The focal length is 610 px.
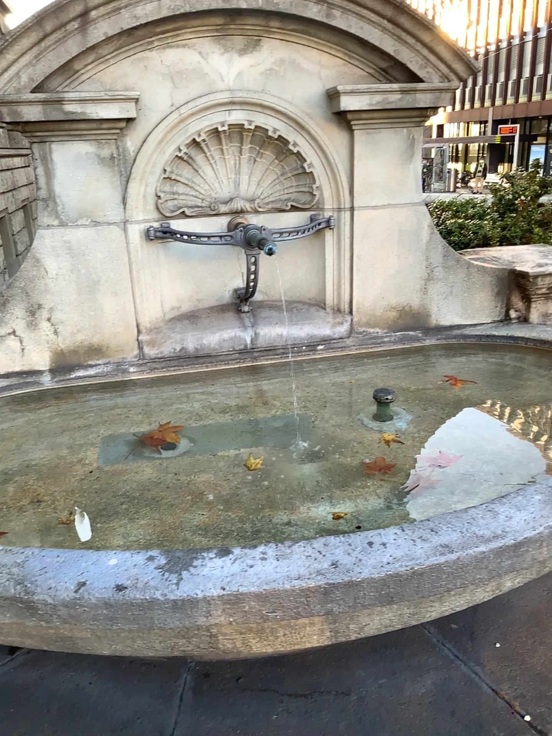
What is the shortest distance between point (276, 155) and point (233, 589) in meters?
1.80

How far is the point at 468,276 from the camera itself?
2.71 meters

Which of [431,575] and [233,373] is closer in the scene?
[431,575]

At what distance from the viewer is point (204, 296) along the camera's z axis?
2.59 meters

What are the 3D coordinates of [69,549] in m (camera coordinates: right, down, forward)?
(-0.45, 0.42, 1.35)

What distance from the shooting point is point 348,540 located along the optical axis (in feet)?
4.38

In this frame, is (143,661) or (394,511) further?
(143,661)

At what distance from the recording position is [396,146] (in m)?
2.44

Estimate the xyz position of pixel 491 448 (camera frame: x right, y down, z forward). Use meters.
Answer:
(0.64, 0.26, 1.79)

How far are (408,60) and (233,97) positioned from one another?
2.21 ft

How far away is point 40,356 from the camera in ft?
7.88

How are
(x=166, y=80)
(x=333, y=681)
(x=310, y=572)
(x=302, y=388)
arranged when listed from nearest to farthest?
(x=310, y=572) → (x=333, y=681) → (x=166, y=80) → (x=302, y=388)

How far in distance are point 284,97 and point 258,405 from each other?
1249mm

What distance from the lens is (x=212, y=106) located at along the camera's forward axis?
7.52 feet

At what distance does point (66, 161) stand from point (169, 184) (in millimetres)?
396

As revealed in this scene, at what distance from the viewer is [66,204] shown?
7.39 feet

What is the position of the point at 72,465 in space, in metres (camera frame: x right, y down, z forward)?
(-0.83, 0.43, 2.51)

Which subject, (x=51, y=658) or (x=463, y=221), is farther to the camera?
(x=463, y=221)

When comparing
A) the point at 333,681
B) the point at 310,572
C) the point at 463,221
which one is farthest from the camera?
the point at 463,221

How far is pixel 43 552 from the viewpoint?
1.33 meters

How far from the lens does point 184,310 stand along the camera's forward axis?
8.43 ft

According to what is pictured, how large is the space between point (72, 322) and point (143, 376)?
1.19 ft

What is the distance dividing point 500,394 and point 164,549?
2.04 metres
